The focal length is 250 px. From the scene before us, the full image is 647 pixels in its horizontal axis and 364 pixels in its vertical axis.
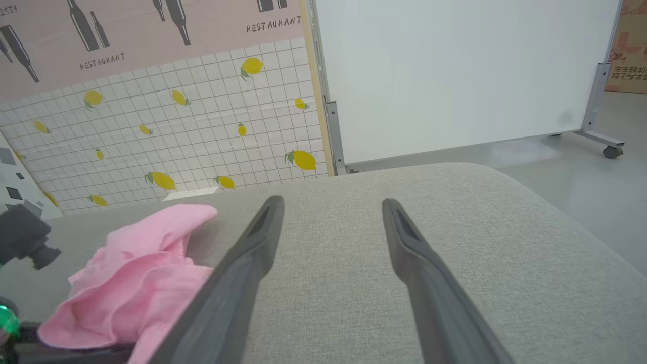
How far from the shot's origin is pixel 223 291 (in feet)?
0.217

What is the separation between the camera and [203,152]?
0.948m

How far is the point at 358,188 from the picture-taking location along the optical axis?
405mm

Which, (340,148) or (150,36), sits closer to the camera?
(150,36)

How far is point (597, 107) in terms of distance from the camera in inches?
37.13

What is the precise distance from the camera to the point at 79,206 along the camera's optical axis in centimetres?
107.7

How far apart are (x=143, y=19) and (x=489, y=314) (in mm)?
1064

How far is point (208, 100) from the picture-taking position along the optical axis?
2.813 feet

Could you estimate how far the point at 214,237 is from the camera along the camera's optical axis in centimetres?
34.0

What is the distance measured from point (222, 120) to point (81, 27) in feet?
1.666

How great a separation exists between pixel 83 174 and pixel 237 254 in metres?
1.333

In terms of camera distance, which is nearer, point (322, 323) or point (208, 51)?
point (322, 323)

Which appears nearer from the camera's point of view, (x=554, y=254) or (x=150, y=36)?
(x=554, y=254)

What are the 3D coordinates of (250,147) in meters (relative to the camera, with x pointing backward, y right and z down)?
(-0.938, -0.273, -0.123)

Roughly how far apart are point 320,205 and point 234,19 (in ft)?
2.284

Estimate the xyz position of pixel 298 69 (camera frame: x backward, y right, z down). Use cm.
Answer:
(-80.9, -8.1, -36.2)

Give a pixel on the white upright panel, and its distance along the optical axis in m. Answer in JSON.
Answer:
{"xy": [455, 77], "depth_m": 0.943}

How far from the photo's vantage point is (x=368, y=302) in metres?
0.224
